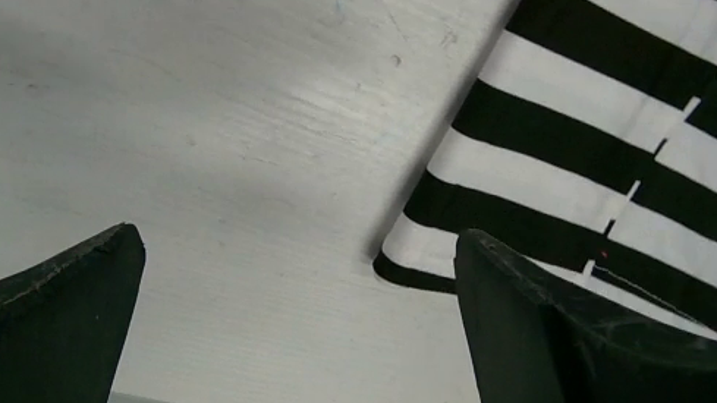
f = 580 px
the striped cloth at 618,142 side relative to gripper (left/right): Right
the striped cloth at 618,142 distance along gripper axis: 0.074 m
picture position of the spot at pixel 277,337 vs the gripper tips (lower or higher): Lower
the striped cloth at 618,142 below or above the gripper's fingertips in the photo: Above
